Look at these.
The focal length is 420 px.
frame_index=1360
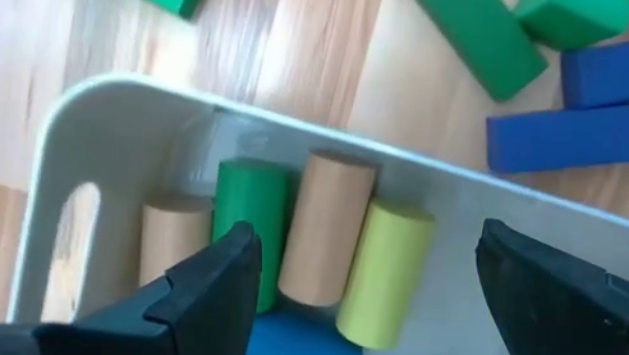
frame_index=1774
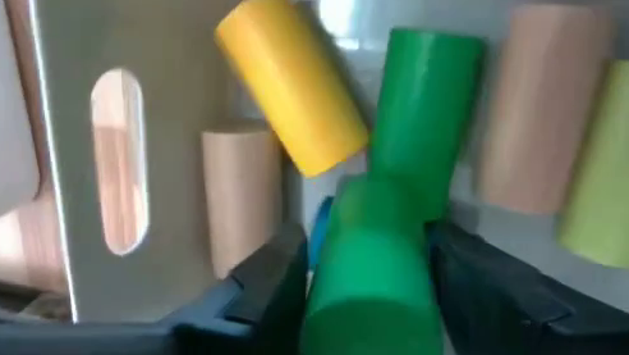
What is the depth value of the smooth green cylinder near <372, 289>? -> 7.7 cm
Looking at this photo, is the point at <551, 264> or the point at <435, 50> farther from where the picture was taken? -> The point at <551, 264>
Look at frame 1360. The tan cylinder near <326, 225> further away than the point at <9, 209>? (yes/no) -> No
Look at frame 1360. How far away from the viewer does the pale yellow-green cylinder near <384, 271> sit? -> 16.7 cm
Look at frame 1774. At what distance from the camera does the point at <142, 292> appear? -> 13.9 cm
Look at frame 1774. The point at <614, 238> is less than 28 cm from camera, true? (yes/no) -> Yes
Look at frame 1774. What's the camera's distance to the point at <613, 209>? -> 11.6 cm
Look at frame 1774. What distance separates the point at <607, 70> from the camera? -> 11.3 cm
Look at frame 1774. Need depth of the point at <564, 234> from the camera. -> 12.7 cm
